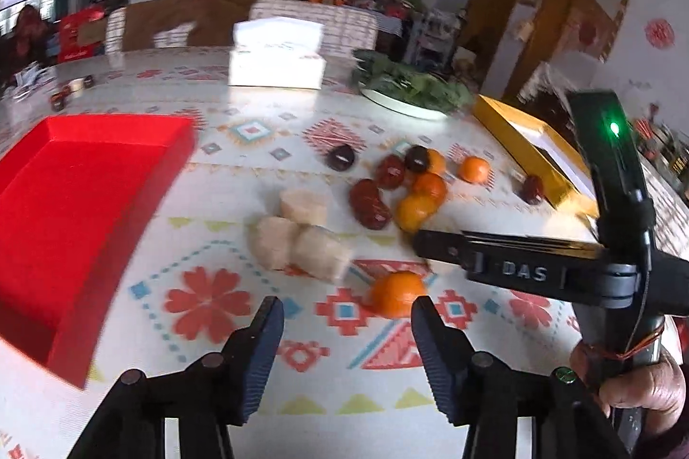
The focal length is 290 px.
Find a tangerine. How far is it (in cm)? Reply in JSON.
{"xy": [393, 293], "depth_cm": 16.1}
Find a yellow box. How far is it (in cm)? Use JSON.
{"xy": [497, 116], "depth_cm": 45.9}
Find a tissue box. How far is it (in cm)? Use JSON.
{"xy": [252, 66], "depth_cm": 35.8}
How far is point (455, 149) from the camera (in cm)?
38.0
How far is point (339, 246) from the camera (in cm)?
17.6
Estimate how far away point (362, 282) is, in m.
0.192
